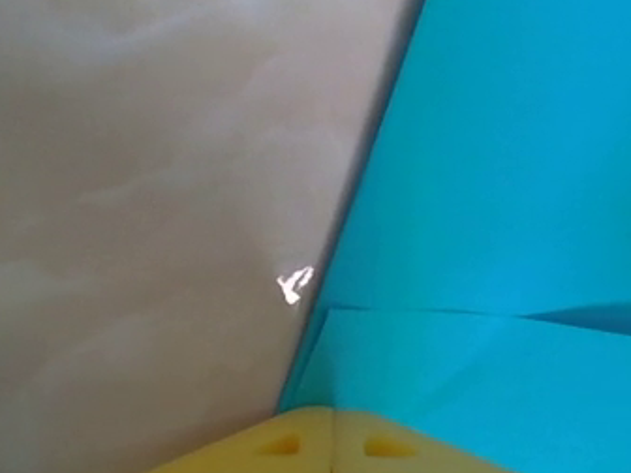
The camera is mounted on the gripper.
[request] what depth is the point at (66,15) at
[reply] About 6.5 cm.
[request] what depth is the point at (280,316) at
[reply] About 8.8 cm.
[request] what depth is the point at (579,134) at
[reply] About 10.0 cm.
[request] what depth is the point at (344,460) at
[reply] About 7.8 cm.
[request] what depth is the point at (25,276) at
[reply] About 7.2 cm.
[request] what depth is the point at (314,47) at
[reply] About 7.8 cm.
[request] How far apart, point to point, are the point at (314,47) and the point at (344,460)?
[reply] About 4.3 cm.
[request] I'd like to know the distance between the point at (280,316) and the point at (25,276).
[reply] About 2.9 cm.
